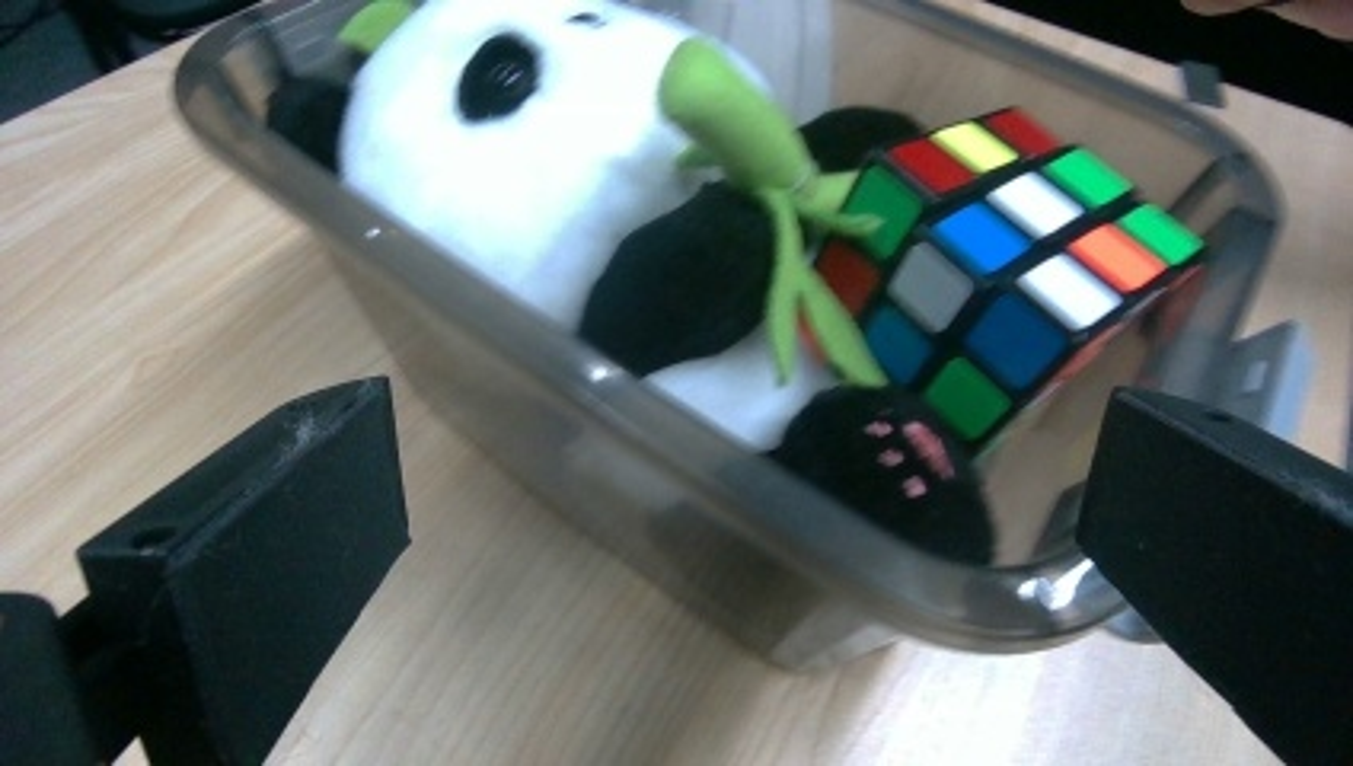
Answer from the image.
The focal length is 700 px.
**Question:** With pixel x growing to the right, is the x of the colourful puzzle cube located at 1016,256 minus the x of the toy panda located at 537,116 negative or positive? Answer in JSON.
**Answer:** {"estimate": "positive"}

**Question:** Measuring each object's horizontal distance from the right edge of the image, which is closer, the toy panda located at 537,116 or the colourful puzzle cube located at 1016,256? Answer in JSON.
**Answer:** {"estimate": "the colourful puzzle cube"}

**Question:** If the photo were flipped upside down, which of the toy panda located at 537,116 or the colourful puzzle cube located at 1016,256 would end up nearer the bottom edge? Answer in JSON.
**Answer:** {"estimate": "the toy panda"}

